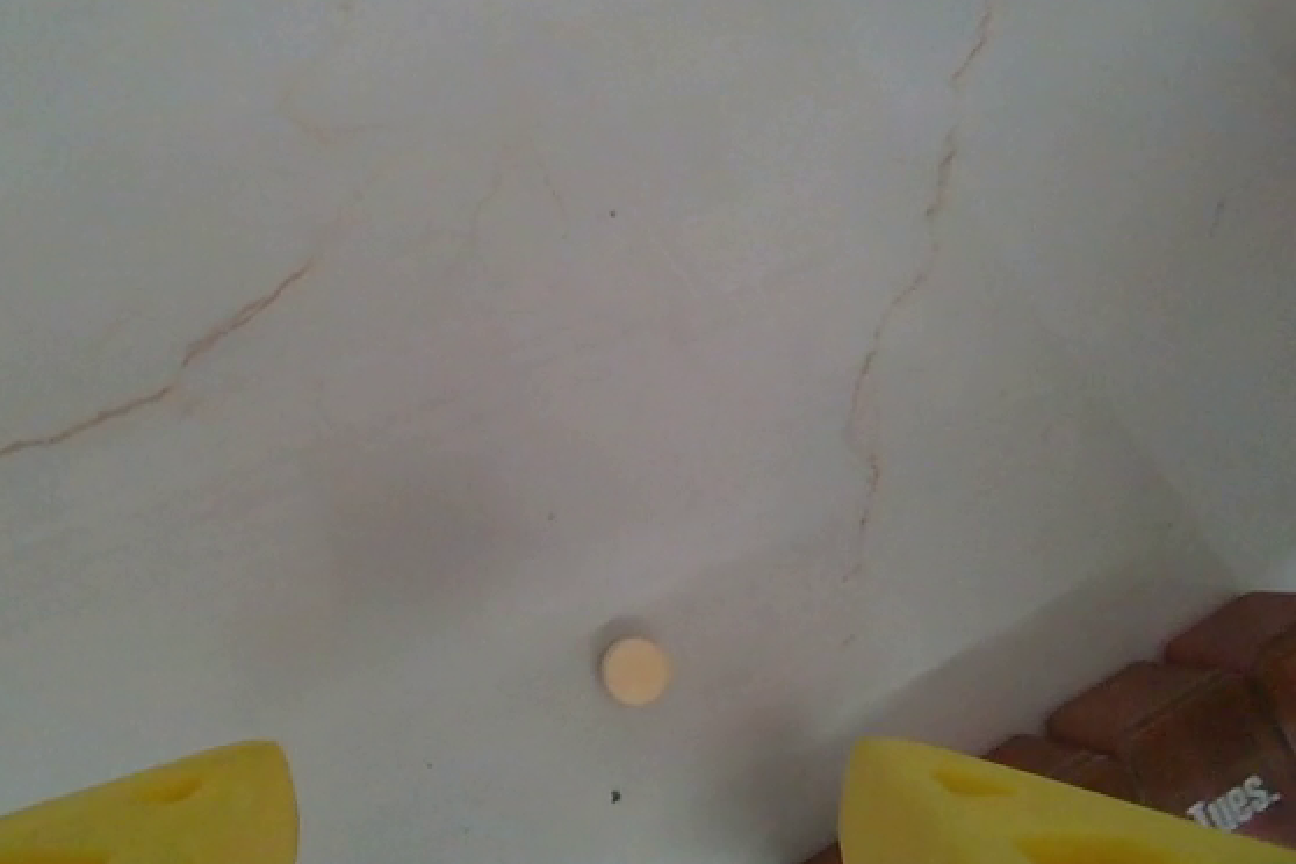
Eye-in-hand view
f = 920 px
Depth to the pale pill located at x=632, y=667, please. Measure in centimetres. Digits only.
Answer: 15.6
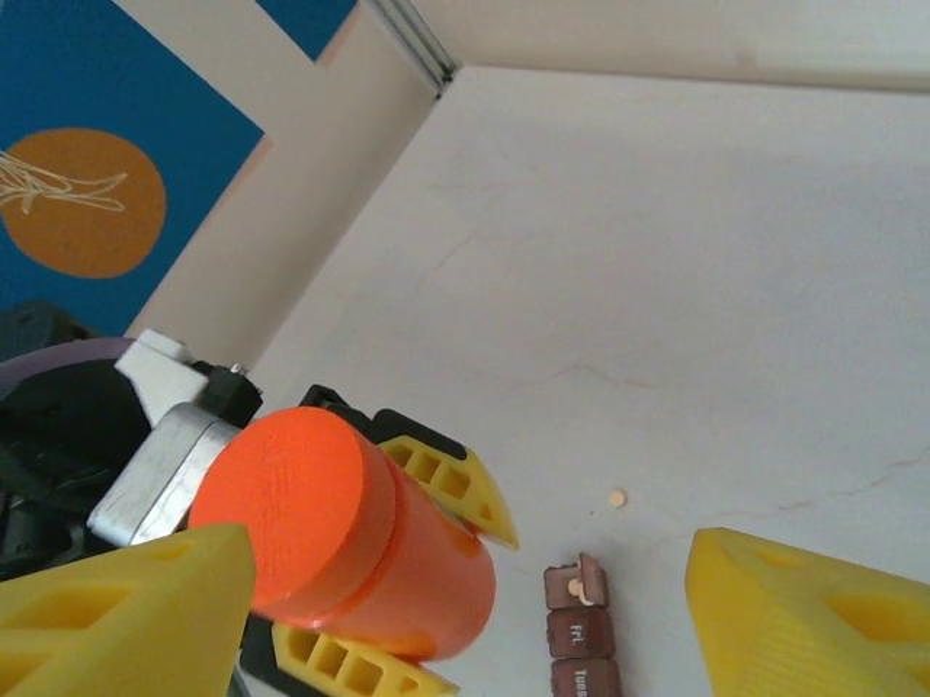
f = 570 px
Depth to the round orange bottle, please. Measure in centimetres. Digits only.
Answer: 12.8
